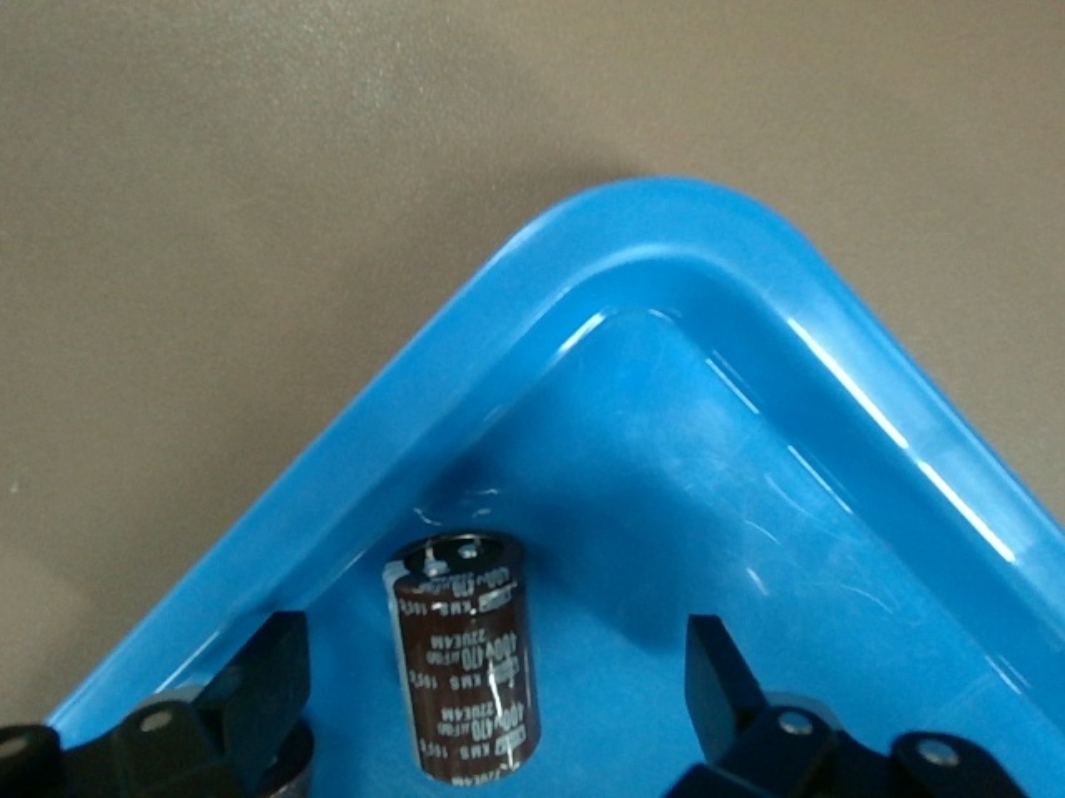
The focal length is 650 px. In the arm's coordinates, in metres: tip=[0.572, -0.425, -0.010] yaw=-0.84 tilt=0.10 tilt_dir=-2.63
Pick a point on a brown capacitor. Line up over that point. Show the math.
Brown capacitor: pixel (468, 657)
Spot straight below the gripper: (497, 649)
Error right in the image ~ -0.002 m
Error up in the image ~ 0.018 m
Image right, in the arm's axes = (cos(yaw), sin(yaw)) = (cos(-0.84), sin(-0.84)) = (0.667, -0.745)
Image up, in the arm's axes = (-sin(yaw), cos(yaw)) = (0.745, 0.667)
Move = error right * image right + error up * image up = -0.002 * (0.667, -0.745) + 0.018 * (0.745, 0.667) = (0.012, 0.013) m
Goal = tip + move = (0.572, -0.425) + (0.012, 0.013) = (0.584, -0.412) m
Distance to move = sqrt(0.012**2 + 0.013**2) = 0.018 m
Lined up before the move (within 0.02 m)? 0.018 < 0.02, so yes
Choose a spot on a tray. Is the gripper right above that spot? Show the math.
Tray: pixel (668, 218)
Spot straight below the gripper: (497, 649)
Error right in the image ~ 0.035 m
Error up in the image ~ 0.102 m
Image right, in the arm's axes = (cos(yaw), sin(yaw)) = (cos(-0.84), sin(-0.84)) = (0.667, -0.745)
Image up, in the arm's axes = (-sin(yaw), cos(yaw)) = (0.745, 0.667)
Move = error right * image right + error up * image up = 0.035 * (0.667, -0.745) + 0.102 * (0.745, 0.667) = (0.099, 0.042) m
Goal = tip + move = (0.572, -0.425) + (0.099, 0.042) = (0.671, -0.383) m
Distance to move = sqrt(0.099**2 + 0.042**2) = 0.108 m
Lined up (within 0.02 m)? 0.108 >= 0.02, so no
